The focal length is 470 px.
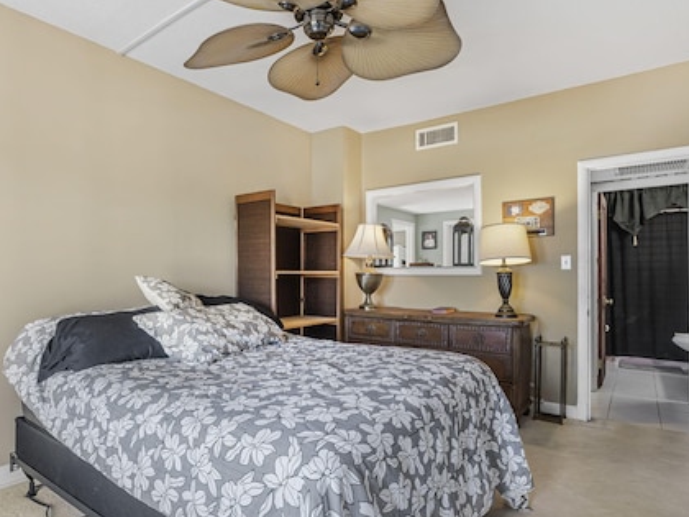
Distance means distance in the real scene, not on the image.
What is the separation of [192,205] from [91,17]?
136 cm

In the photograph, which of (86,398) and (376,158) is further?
(376,158)

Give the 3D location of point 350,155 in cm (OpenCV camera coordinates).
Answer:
(3, -103, 482)

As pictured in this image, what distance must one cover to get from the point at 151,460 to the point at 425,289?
3439 mm

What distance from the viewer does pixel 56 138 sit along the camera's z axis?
267 cm

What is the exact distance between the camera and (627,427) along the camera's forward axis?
3.75 metres

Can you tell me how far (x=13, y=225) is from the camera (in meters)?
2.43

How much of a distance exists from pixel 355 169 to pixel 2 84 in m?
3.15

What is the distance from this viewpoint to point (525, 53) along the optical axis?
336cm

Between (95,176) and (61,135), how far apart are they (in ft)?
0.99

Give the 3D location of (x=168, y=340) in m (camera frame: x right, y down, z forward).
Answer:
(-0.92, 0.43, 2.34)

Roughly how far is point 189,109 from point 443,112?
2264 mm

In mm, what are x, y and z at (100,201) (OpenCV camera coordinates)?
(-1572, -369, 2879)

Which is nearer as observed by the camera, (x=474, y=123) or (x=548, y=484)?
(x=548, y=484)

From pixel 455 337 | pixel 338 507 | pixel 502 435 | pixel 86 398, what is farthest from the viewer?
pixel 455 337

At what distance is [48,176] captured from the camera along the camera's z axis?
8.56ft

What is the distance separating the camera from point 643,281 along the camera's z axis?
6845 millimetres

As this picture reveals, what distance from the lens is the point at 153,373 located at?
78.6 inches

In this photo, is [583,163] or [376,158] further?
[376,158]

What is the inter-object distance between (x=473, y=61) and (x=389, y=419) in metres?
2.75

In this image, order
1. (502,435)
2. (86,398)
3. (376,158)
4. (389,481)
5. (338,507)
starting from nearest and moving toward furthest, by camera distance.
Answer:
(338,507), (389,481), (86,398), (502,435), (376,158)

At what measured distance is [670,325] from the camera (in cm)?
666

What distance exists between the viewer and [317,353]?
249 cm
